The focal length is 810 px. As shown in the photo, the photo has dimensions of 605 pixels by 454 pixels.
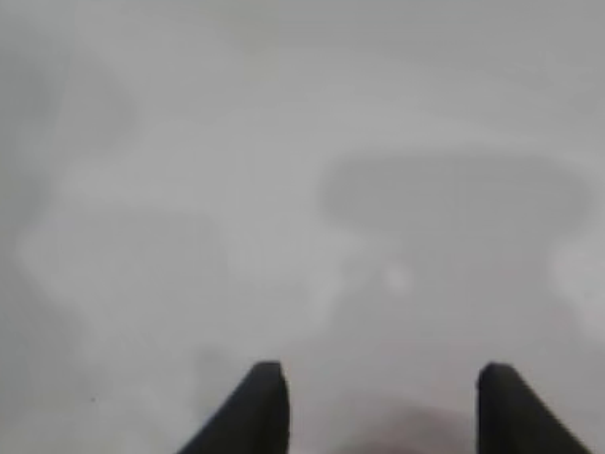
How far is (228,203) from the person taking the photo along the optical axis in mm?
315

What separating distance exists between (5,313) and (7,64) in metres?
0.098

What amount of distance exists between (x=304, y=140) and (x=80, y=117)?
9.0 cm

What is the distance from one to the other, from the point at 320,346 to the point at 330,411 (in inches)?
0.94

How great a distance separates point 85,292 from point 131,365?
3.3cm

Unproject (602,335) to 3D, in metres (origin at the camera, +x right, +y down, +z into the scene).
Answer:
(0.107, 0.039, 0.283)

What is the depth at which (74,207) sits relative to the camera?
1.074 feet

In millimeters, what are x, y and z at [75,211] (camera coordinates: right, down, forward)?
(-87, -6, 327)

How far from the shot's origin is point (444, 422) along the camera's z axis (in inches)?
11.49

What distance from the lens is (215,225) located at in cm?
31.5

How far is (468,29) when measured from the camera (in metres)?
0.302

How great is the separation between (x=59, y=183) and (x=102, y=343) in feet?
0.210

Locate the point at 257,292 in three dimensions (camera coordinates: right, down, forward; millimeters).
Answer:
(-17, 24, 310)

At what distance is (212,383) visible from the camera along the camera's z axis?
0.311 meters

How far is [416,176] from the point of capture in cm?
30.1

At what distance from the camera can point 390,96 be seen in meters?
0.306

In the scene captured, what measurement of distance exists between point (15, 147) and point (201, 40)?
0.084 m

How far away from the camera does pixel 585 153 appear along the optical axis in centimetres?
28.9
